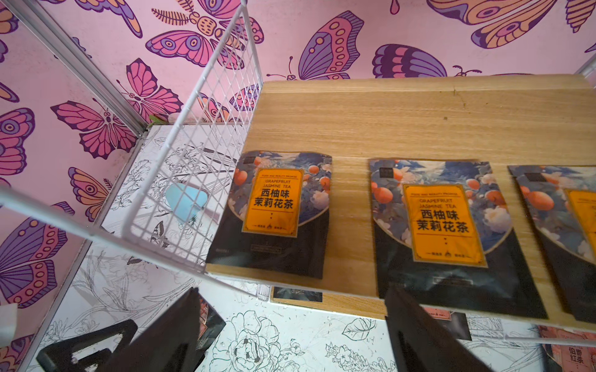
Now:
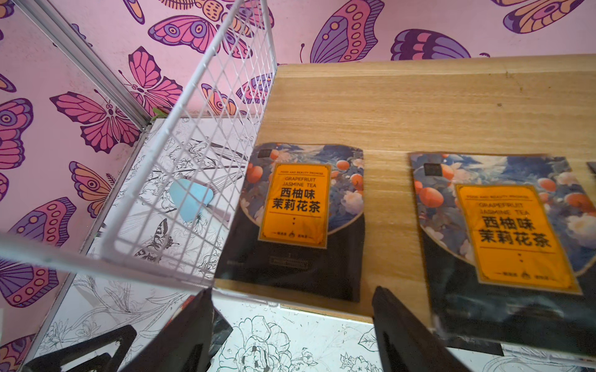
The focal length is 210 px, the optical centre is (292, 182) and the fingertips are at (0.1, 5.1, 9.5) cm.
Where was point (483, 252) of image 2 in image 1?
[418, 238]
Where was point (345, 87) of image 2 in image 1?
[320, 102]
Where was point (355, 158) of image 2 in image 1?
[325, 163]
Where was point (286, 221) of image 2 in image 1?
[265, 216]
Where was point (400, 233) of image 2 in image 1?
[357, 225]
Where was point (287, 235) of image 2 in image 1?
[265, 227]
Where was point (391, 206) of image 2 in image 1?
[352, 203]
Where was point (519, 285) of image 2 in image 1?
[443, 262]
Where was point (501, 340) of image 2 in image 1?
[426, 304]
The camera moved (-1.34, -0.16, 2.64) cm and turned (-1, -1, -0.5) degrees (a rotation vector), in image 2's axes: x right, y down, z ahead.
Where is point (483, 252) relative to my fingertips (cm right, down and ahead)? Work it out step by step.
Match in image 1: (418, 238)
Lens distortion: small
Without the rotation = (418, 238) rotated by (1, 1, 0.5) degrees = (422, 236)
Shift in x = 422 − 483 = -61 px
Pixels from centre = 422 − 292 = 130 px
Depth = (focal length × move right − pixels from centre × move ahead) ÷ shift = (210 × (-1.34) − 130 × 2.64) ÷ (-61) = (-281.4 − 343.2) ÷ (-61) = -624.6 ÷ (-61) = 10.2 cm
Right of the camera ≈ 9.3 cm
Down from the camera ≈ 3.2 cm
From the fingertips = (right, down, depth) − fingertips = (9.3, 3.2, 10.2) − (0.1, 5.1, 9.5) = (9.2, -1.9, 0.7) cm
Would closing now pinch that exact spot? no
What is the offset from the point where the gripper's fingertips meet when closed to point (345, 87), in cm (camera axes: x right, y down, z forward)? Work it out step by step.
Match in image 1: (320, 102)
Lens distortion: small
Without the rotation = (320, 102) rotated by (1, 1, 0.5) degrees = (325, 98)
Shift in x = 325 − 345 = -20 px
Pixels from centre = 325 − 292 = 33 px
Depth = (focal length × move right − pixels from centre × move ahead) ÷ shift = (210 × (-1.34) − 33 × 2.64) ÷ (-20) = (-281.4 − 87.12) ÷ (-20) = -368.52 ÷ (-20) = 18.4 cm
Right of the camera ≈ 4.6 cm
Down from the camera ≈ -7.8 cm
From the fingertips = (right, down, depth) − fingertips = (4.6, -7.8, 18.4) − (0.1, 5.1, 9.5) = (4.5, -12.9, 8.9) cm
Would closing now pinch that exact spot? no
